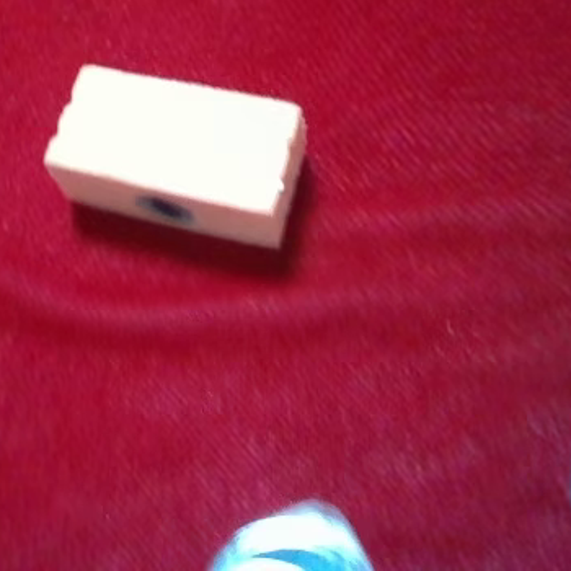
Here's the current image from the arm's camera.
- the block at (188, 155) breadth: 4.0 cm
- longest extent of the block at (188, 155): 6.4 cm
